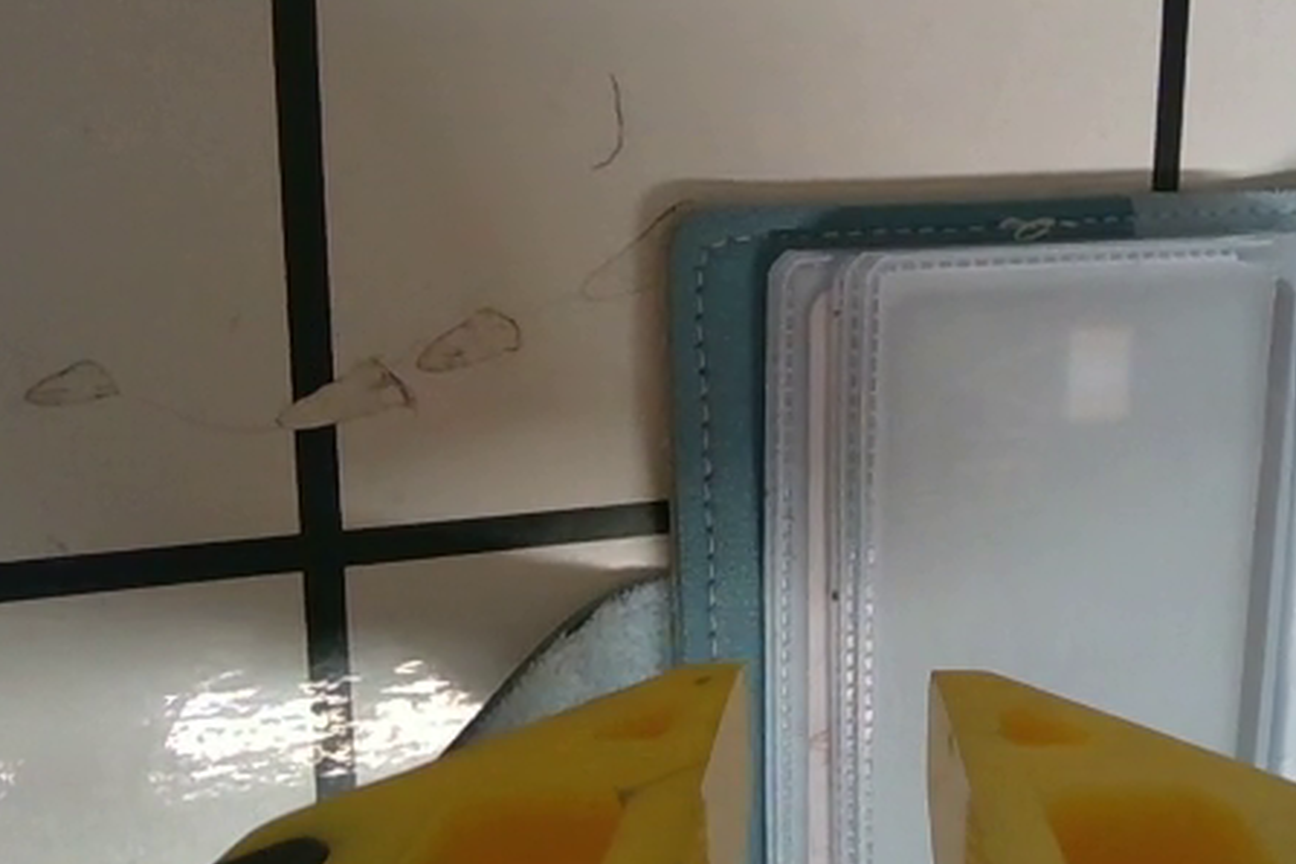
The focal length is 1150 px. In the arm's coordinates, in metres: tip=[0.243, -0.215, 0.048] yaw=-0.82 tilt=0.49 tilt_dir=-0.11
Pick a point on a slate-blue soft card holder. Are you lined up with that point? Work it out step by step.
Slate-blue soft card holder: pixel (726, 253)
Going straight down, the gripper lands at: (715, 572)
Error right in the image ≈ 0.002 m
Error up in the image ≈ 0.036 m
Image right, in the arm's axes = (cos(yaw), sin(yaw)) = (cos(-0.82), sin(-0.82)) = (0.682, -0.731)
Image up, in the arm's axes = (-sin(yaw), cos(yaw)) = (0.731, 0.682)
Move = error right · image right + error up · image up = 0.002 · (0.682, -0.731) + 0.036 · (0.731, 0.682) = (0.028, 0.023) m
Target = tip + move = (0.243, -0.215) + (0.028, 0.023) = (0.271, -0.192) m
Distance to move = √(0.028² + 0.023²) = 0.036 m
Lined up (within 0.02 m)? 0.036 ≥ 0.02, so no
